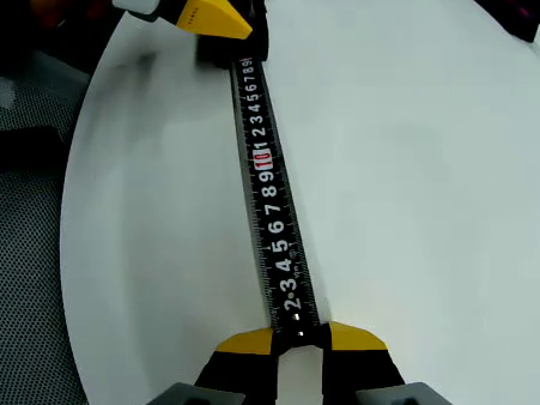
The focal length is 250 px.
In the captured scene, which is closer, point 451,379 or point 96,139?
point 451,379

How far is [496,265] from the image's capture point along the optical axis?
11.3 cm

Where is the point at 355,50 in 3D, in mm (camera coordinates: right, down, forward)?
(67, -126, 174)

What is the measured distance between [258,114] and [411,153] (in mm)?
101

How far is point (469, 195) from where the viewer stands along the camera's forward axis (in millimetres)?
129

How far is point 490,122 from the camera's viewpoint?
5.48 inches

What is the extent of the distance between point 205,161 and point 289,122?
0.202ft

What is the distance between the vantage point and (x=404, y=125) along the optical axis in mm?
149

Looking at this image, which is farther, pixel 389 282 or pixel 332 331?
pixel 389 282

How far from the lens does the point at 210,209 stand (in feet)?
0.508

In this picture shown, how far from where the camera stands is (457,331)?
108 millimetres

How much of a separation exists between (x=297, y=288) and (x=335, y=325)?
25mm

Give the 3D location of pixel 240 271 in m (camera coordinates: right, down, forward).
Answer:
(-0.018, 0.039, 0.141)

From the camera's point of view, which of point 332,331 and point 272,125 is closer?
point 332,331

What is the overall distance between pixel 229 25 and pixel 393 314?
0.205m

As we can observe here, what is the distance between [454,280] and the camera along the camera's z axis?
11.7 centimetres

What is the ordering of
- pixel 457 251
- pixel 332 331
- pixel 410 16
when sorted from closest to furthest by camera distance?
pixel 332 331
pixel 457 251
pixel 410 16

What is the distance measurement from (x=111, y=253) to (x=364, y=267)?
17.1 centimetres

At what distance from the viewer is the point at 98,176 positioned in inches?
7.18

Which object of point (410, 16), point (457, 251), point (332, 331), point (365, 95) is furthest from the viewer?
point (410, 16)

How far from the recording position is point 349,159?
0.487 ft

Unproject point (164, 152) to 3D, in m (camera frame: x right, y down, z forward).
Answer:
(-0.079, -0.036, 0.175)

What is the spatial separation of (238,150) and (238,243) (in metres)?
0.059
